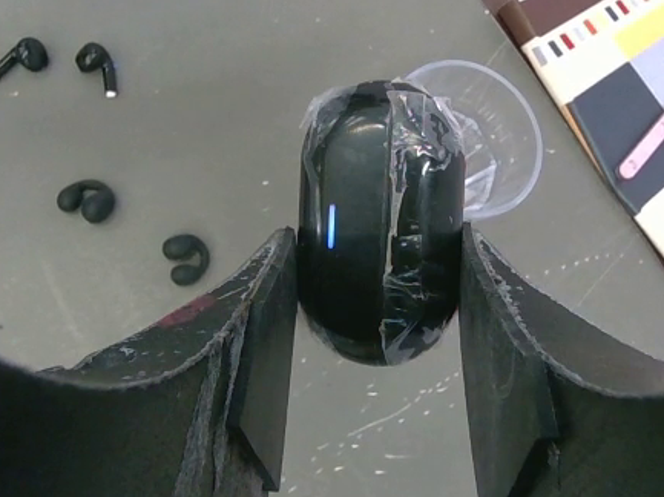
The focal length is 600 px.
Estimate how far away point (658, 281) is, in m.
0.414
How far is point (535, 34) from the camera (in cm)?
42.1
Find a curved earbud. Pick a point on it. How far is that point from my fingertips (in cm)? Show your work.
Where the fingertips would meet: pixel (381, 246), depth ~ 14.9 cm
Curved earbud: pixel (180, 247), depth ~ 31.8 cm
Forward = object depth - fingertip depth = 31.8 - 14.9 = 16.9 cm
Right of the fingertips ~ -11.1 cm
Down from the fingertips ~ 2.4 cm
Straight-line distance = sqrt(forward**2 + right**2 + down**2) = sqrt(16.9**2 + (-11.1)**2 + 2.4**2) = 20.4 cm
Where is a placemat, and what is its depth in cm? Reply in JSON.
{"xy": [614, 22], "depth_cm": 47.8}
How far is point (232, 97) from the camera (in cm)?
36.1
